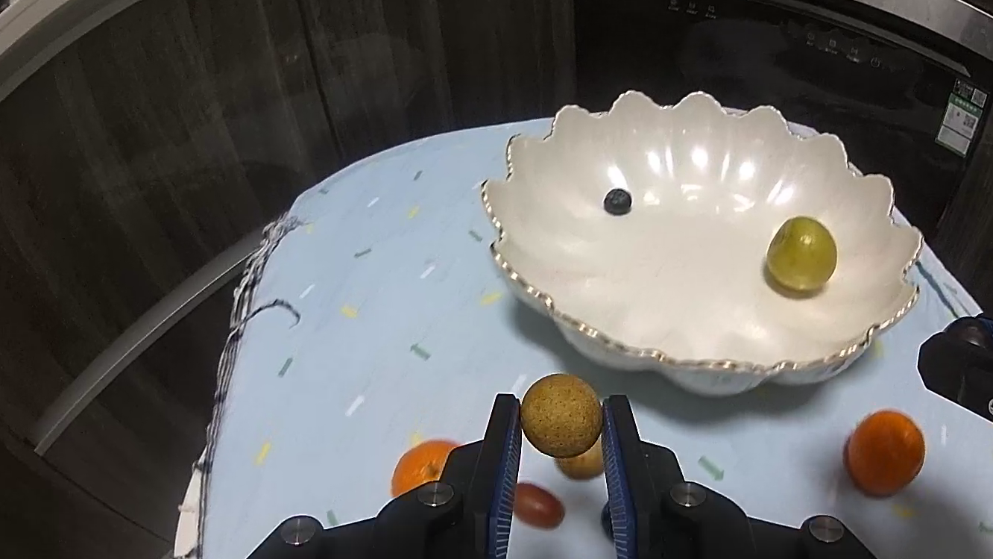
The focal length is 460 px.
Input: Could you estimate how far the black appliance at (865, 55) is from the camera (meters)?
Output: 0.383 m
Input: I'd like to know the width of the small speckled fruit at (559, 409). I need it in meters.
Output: 0.020 m
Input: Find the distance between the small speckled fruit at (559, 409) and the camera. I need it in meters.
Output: 0.110 m
